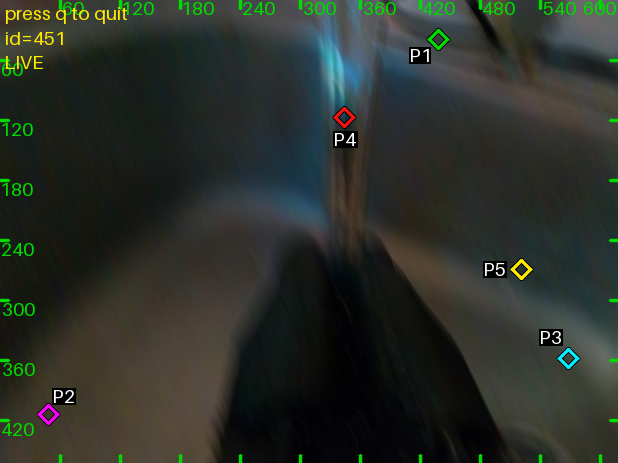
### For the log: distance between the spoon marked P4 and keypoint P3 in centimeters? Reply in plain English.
About 31.4 cm apart.

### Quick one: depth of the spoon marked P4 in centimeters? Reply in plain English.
8.0 cm from the camera.

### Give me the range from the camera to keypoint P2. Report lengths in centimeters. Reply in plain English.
Around 22.4 cm.

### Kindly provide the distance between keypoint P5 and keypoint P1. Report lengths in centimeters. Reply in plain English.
roughly 19.0 cm

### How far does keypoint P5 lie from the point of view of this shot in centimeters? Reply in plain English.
Depth: 30.7 cm.

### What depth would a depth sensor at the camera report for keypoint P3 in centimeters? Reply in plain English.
Somewhere near 29.5 cm.

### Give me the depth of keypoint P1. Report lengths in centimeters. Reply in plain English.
Estimated at 28.6 cm.

